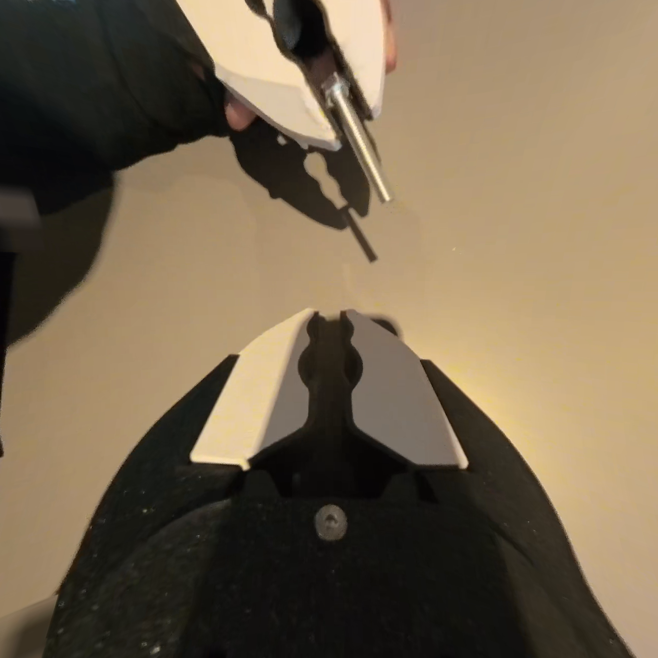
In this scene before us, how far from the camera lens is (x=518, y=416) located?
0.444ft

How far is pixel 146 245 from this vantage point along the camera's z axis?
0.714 ft

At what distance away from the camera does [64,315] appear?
8.56 inches

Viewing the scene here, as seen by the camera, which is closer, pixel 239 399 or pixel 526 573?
pixel 526 573

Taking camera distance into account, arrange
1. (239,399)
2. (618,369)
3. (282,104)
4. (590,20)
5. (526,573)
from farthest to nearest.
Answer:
(590,20) > (618,369) > (282,104) > (239,399) > (526,573)

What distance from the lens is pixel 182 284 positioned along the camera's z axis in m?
0.20

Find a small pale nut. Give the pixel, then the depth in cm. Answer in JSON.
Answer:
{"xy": [336, 89], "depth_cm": 9.3}

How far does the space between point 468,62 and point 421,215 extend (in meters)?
0.12

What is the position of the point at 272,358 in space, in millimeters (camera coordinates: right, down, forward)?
(-19, 10, 91)

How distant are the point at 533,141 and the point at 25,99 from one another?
35.3 cm

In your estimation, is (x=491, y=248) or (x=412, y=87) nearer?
(x=491, y=248)

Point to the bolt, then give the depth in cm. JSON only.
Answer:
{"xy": [361, 146], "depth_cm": 9.6}

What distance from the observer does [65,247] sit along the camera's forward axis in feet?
0.78

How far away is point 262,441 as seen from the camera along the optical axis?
0.07m

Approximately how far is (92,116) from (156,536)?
30.5 centimetres

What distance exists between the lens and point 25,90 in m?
0.20

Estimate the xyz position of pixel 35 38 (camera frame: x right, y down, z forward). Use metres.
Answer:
(-0.199, -0.196, 0.187)

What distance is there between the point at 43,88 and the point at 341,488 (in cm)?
34.0

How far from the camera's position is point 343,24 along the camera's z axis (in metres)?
0.09
